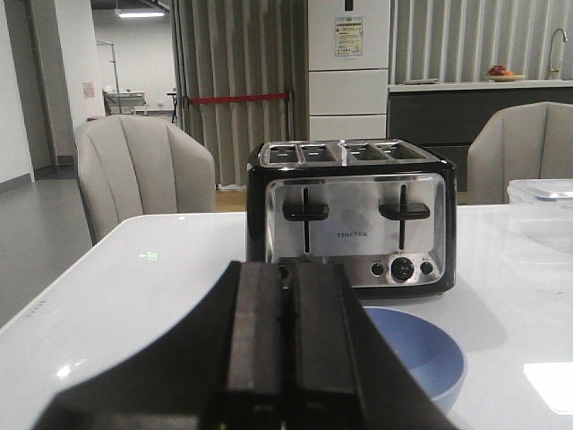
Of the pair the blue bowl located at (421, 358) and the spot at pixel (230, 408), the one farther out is the blue bowl located at (421, 358).
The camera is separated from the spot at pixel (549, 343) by 0.46 m.
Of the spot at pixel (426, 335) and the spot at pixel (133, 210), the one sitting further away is the spot at pixel (133, 210).
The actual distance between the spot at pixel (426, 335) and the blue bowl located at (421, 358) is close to 0.02 m.
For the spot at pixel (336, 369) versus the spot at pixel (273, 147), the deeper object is the spot at pixel (273, 147).
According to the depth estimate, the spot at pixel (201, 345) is 0.08 m from the camera.
